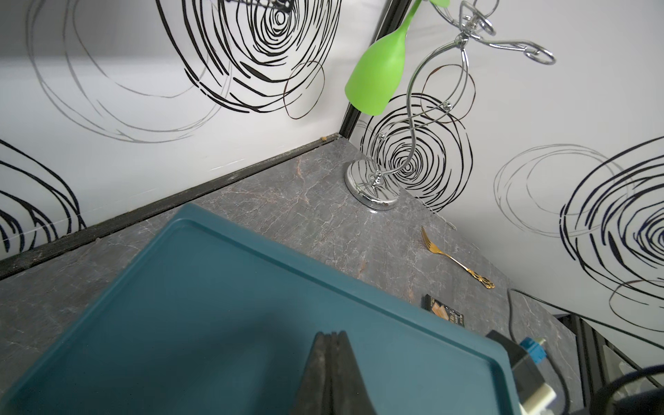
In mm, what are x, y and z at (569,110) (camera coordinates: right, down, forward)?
(447, -175, 433)

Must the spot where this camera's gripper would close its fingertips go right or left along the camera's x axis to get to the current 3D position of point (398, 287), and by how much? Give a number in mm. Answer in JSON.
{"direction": "right", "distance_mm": 125}

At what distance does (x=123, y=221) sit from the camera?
340mm

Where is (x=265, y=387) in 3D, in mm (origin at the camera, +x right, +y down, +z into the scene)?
(-28, 71, 99)

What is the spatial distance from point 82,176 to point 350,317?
1.226 ft

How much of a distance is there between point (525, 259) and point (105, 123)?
32.91 inches

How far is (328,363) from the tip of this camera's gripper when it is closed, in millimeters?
21

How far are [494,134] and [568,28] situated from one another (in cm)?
18.5

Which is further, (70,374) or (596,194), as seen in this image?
(596,194)

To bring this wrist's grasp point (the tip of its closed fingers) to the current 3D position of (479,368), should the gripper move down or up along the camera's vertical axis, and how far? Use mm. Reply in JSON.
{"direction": "down", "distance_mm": 33}

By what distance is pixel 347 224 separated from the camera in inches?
18.76

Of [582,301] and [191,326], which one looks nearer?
[191,326]

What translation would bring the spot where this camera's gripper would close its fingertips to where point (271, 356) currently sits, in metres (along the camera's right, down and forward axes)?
(-0.027, 0.012, 0.011)

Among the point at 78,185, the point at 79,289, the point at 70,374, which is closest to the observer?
the point at 70,374

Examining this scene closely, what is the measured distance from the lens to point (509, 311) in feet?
1.600

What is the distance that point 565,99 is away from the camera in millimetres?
430

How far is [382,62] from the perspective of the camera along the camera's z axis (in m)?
0.364

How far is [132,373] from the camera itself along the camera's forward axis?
93mm

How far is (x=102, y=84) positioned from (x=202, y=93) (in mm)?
112

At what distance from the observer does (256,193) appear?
443 millimetres

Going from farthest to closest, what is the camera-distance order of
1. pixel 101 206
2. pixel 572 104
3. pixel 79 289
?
pixel 572 104 > pixel 101 206 > pixel 79 289

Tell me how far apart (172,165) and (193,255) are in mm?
320

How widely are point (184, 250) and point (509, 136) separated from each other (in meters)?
0.625

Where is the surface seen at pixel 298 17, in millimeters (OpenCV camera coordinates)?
(-51, -300, 386)

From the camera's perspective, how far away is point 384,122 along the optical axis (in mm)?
668

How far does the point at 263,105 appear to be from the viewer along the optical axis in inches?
17.40

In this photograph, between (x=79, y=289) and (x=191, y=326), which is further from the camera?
(x=79, y=289)
